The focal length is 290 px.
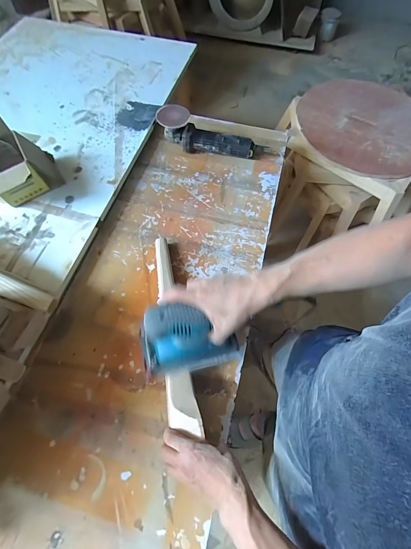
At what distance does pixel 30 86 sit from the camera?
952 millimetres

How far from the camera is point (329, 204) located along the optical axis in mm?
1120

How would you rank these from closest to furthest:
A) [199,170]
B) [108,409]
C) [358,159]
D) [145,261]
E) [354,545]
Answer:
[354,545] → [108,409] → [145,261] → [199,170] → [358,159]

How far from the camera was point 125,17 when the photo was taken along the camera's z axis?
141.2 cm

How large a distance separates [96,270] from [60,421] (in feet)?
1.061

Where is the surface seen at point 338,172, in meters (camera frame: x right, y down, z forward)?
(0.475, -0.367, 0.985)

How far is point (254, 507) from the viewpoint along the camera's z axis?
15.71 inches

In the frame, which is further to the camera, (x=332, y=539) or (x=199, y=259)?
(x=199, y=259)

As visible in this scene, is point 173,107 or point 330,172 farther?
point 330,172

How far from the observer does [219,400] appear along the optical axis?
600 mm

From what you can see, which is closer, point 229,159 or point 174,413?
point 174,413

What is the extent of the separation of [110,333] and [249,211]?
0.475 meters

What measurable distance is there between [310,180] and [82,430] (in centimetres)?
105.5

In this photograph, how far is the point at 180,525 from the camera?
20.72 inches

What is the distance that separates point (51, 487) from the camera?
0.541 m

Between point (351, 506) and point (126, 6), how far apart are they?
1995 millimetres

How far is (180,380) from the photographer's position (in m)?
0.554

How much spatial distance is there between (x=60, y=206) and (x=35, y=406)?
1.531 feet

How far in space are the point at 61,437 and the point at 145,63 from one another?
1.188 m

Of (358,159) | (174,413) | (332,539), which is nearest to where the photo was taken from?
(332,539)

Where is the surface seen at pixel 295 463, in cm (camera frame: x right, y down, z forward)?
(12.4, 25.7, 41.5)

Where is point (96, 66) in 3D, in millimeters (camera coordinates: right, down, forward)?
(-406, -780, 1009)

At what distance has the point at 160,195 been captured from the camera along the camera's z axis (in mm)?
813
